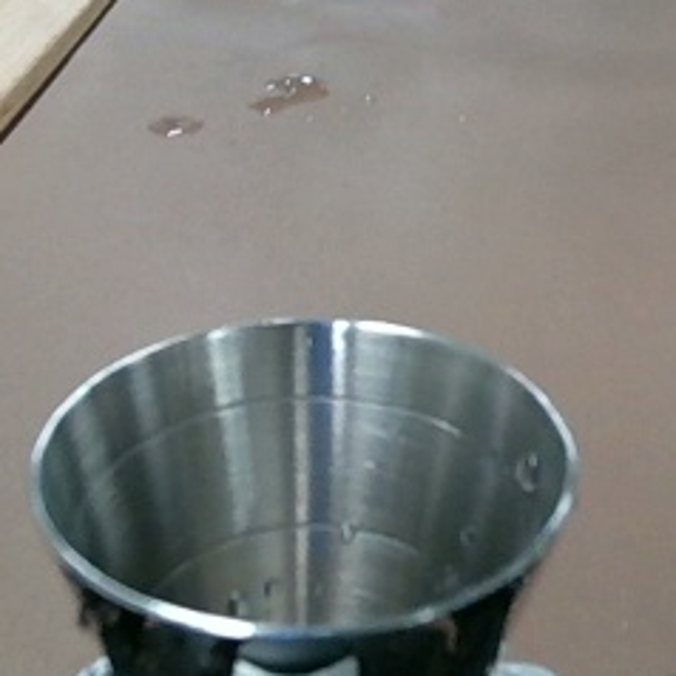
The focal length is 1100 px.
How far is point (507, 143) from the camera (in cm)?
54.1
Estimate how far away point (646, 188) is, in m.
0.493
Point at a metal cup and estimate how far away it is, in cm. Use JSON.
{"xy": [293, 515], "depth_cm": 13.0}
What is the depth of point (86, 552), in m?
0.106
